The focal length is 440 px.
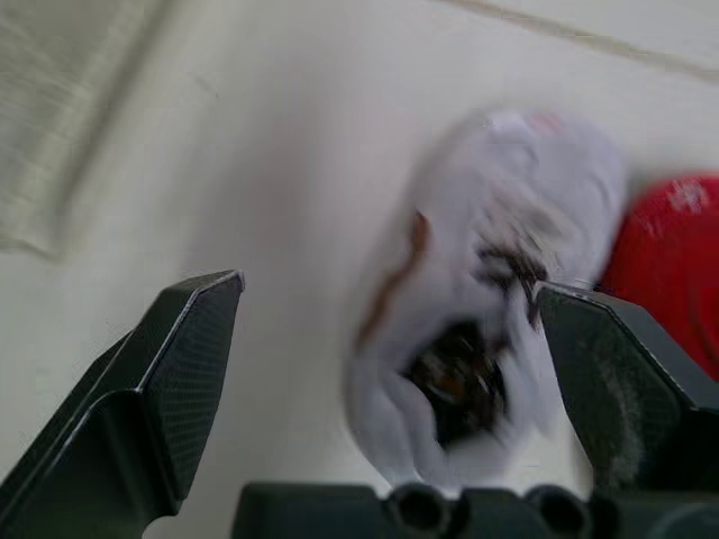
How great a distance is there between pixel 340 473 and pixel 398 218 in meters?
0.088

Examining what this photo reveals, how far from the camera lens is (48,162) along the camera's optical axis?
0.166 meters

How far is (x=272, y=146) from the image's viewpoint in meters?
0.168

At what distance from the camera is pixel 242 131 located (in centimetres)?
16.9

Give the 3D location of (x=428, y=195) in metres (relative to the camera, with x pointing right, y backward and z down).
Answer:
(0.024, -0.155, -0.026)

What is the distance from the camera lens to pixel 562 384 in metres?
0.089

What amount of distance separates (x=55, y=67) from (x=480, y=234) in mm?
175

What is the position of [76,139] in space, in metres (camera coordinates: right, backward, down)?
(-0.110, -0.168, -0.050)

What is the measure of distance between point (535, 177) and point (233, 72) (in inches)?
4.84

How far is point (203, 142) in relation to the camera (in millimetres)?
168

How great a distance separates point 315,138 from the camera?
169mm

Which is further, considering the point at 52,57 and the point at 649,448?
the point at 52,57

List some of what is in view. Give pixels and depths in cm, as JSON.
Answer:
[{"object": "red shoe", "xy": [670, 258], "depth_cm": 15.1}]

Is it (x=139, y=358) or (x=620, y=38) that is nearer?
(x=139, y=358)

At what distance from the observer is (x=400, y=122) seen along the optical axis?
0.553ft

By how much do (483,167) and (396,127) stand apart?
3.8 centimetres

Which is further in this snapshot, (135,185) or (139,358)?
(135,185)

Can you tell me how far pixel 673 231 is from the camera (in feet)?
0.503
